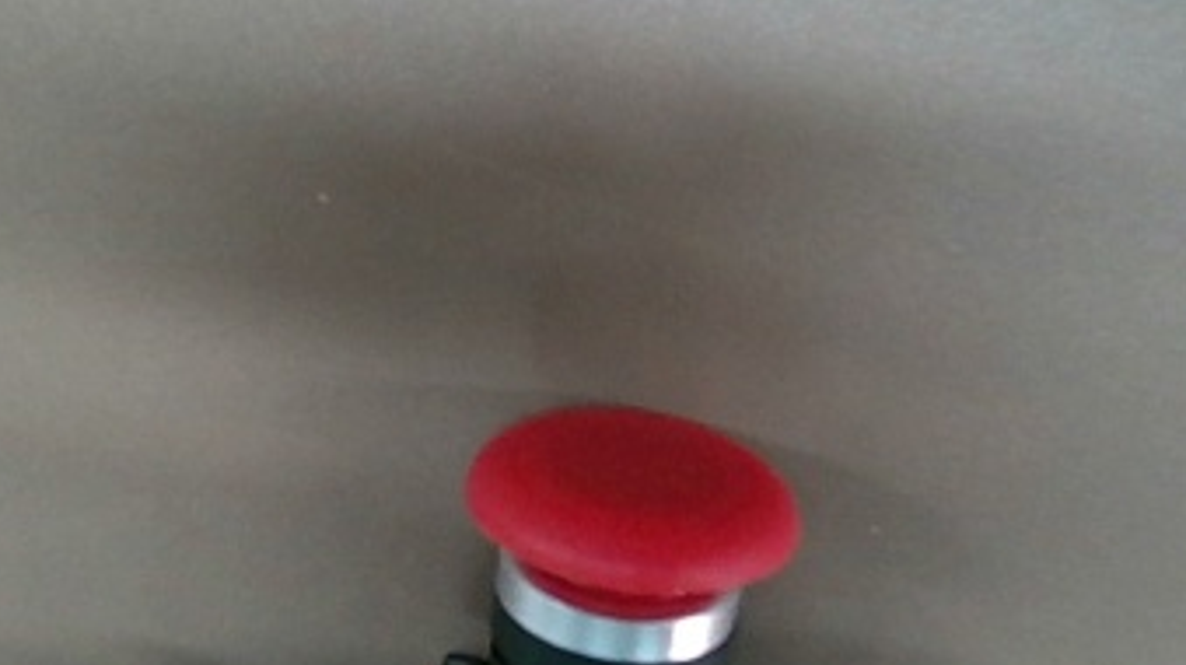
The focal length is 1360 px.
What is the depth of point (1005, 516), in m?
0.174
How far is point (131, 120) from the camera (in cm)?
17.0
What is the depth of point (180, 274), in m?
0.175
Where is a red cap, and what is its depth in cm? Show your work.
Position in the image: (631, 509)
Edge pixels: (474, 512), (795, 512)
Size in pixels = 795 - 474 = 321 px
Actual size ≈ 3.7 cm
Depth = focal length × actual size / size in pixels = 1360 × 3.7 / 321 = 15.7 cm
